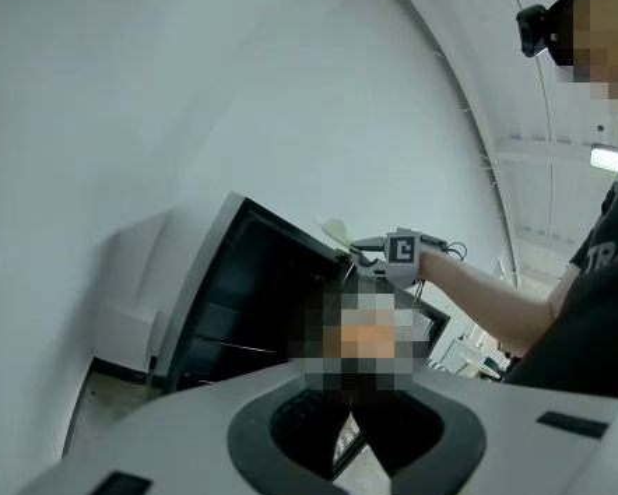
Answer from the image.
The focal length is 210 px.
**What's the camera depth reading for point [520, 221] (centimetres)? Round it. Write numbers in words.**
two hundred forty-six centimetres

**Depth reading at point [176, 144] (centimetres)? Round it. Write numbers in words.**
seventy-five centimetres

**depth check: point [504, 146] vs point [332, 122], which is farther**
point [504, 146]

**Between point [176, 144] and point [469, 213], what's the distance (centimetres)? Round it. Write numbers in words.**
two hundred forty-nine centimetres

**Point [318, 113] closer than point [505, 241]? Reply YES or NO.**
YES

